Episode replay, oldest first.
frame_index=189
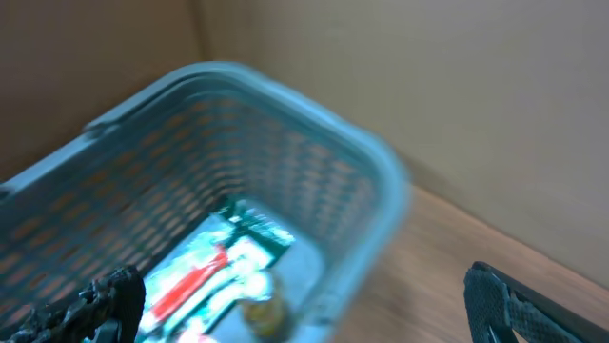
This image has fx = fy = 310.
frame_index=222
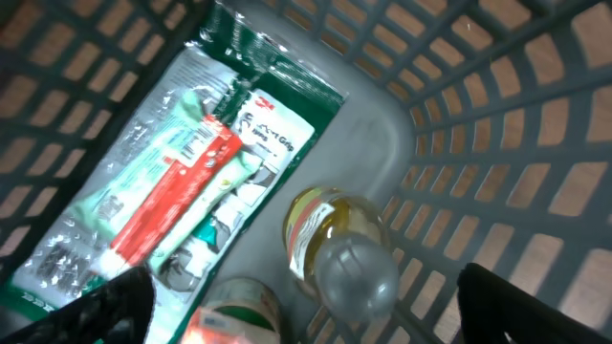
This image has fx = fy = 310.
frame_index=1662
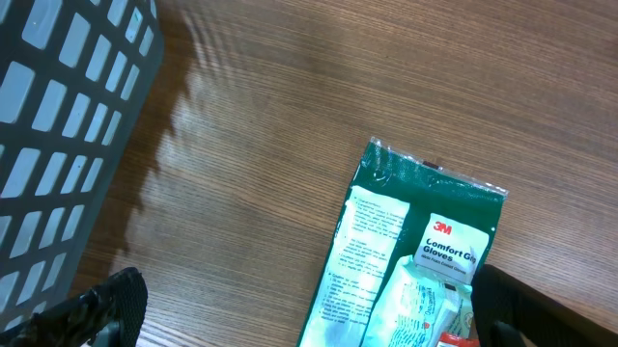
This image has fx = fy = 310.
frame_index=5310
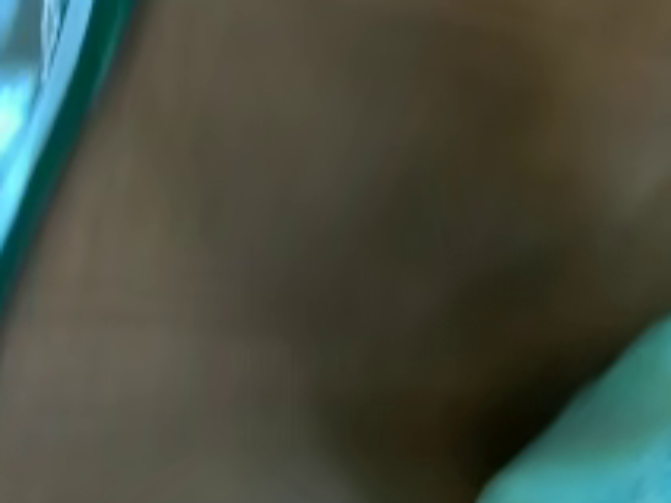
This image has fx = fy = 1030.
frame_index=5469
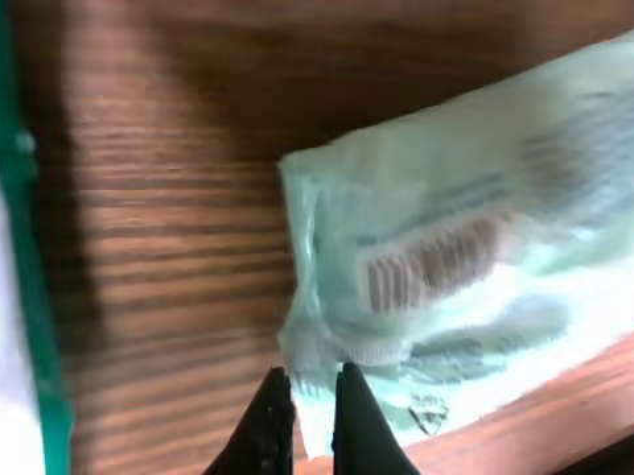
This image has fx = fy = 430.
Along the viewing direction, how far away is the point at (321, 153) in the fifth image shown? ~8.3 cm.
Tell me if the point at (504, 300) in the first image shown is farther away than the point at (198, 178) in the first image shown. No.
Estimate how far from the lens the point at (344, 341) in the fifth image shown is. ~9.3 cm.
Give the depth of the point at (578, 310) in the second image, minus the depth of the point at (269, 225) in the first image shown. -40.8 cm.
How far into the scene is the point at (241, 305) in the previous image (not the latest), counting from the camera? ~15.7 cm.
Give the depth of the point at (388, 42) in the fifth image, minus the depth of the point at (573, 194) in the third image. -21.5 cm.
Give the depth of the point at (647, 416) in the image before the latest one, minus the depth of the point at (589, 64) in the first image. -16.5 cm.
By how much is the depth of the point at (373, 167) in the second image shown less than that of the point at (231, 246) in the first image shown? 20.7 cm.
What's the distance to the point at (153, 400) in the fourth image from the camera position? ~15.5 cm.
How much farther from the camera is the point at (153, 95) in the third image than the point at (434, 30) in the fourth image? 12.5 cm.
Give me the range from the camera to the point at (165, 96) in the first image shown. ~32.0 cm.
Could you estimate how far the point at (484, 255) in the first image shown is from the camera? ~54.6 cm.
